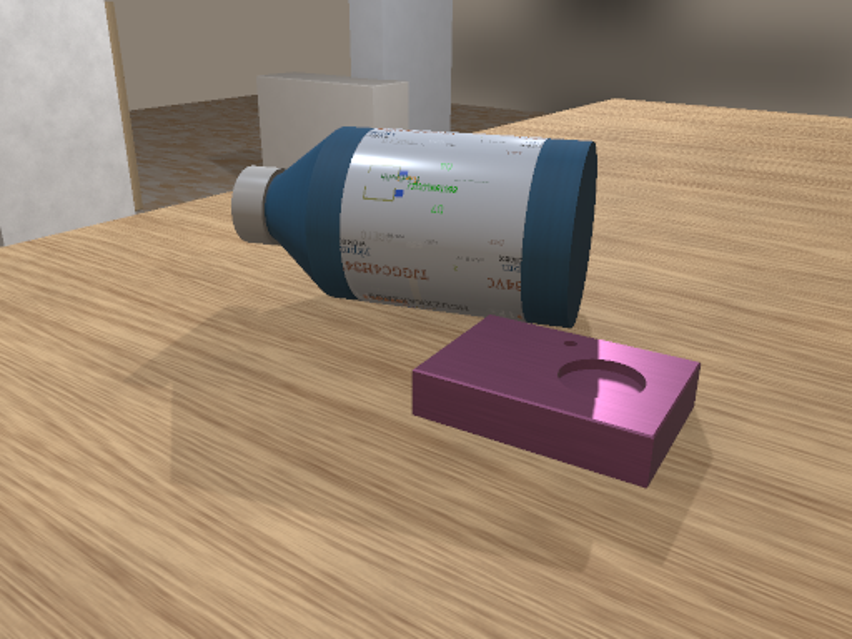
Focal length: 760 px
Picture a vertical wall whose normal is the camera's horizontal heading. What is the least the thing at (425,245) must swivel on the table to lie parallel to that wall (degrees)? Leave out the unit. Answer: 18
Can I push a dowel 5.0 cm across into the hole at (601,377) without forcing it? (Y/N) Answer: N.
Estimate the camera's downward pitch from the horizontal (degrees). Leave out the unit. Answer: 23
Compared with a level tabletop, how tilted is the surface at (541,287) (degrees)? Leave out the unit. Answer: 74
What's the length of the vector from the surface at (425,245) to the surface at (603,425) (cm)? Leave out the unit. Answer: 9.2
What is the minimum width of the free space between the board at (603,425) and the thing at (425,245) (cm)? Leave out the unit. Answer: 0.9
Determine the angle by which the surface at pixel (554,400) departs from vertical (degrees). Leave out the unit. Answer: 88
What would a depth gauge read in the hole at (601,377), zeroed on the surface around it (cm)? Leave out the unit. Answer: 0.3
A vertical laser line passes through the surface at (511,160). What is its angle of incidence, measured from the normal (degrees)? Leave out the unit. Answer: 30
